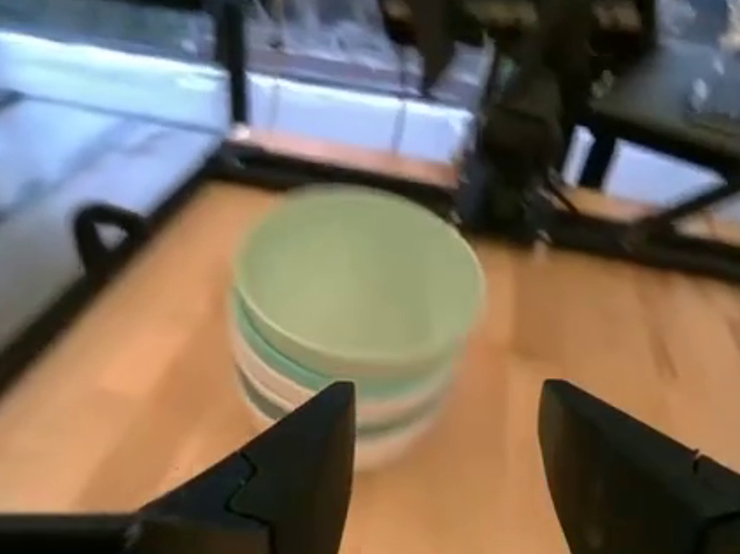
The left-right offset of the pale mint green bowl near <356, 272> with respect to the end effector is 3.8 centimeters left.
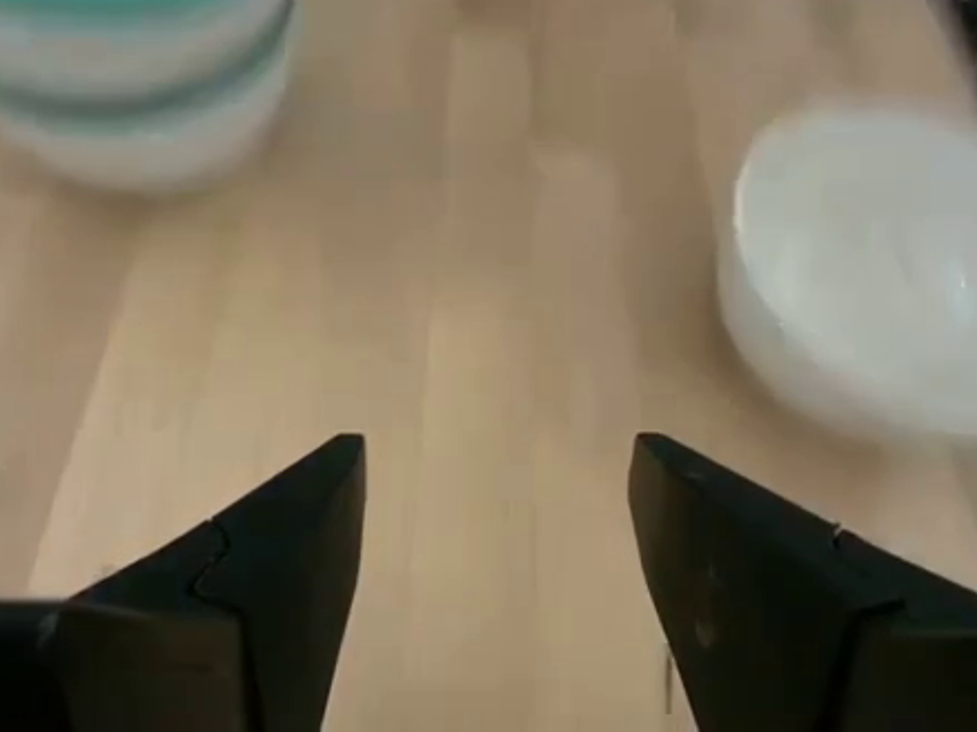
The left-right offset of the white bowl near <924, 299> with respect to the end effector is 21.1 centimeters right.
